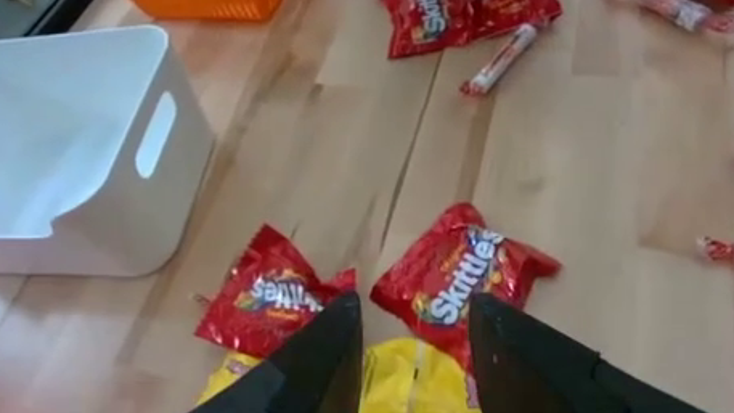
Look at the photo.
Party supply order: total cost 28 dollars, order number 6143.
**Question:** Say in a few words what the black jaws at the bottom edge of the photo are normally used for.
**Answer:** gripping and picking up objects

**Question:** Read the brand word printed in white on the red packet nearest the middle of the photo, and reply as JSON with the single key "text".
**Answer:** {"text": "Skittles"}

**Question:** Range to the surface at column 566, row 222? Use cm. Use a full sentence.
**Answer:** From the lens, the surface at column 566, row 222 is about 28.2 centimeters away.

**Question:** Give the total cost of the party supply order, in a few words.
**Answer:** 28 dollars

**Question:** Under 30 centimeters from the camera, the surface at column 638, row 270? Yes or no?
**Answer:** Yes

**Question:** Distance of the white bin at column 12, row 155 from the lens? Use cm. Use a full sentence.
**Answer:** In camera coordinates, the white bin at column 12, row 155 has a depth of 38.9 centimeters.

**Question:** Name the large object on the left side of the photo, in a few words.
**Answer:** white plastic bin

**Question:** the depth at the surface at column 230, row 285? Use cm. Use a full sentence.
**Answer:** Seen from the camera, the surface at column 230, row 285 lies at a depth of 28.4 centimeters.

